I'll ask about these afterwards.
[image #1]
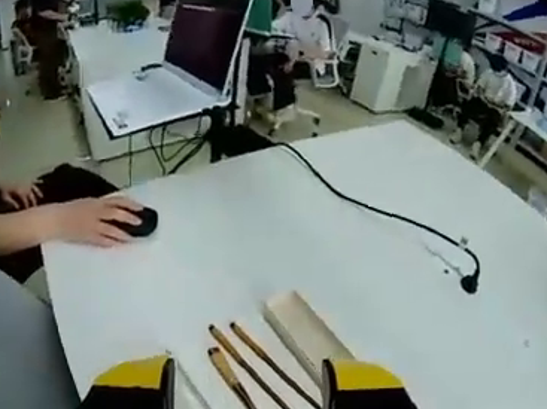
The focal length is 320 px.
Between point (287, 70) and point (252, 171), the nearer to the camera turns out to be point (252, 171).
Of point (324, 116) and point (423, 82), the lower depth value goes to point (324, 116).
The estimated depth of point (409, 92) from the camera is 359cm.
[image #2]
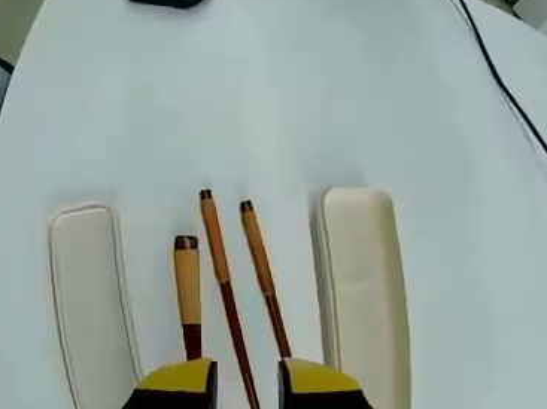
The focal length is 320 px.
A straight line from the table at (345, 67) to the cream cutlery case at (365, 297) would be 20cm long.
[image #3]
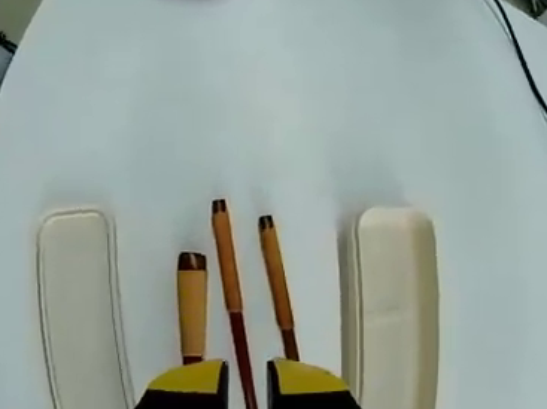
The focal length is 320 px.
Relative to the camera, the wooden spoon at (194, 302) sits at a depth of 16cm.
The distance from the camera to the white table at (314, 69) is 22cm.
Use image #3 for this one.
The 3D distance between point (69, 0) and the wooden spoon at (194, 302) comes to 31cm.
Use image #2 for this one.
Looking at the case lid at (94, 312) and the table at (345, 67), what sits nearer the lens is the case lid.
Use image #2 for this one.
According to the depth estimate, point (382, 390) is 18cm from the camera.
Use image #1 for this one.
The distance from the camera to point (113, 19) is 237cm.
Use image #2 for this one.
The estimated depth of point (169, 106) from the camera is 23cm.
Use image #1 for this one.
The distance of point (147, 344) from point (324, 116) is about 293cm.
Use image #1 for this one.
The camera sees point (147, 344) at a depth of 35cm.
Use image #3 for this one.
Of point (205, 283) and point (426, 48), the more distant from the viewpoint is point (426, 48).
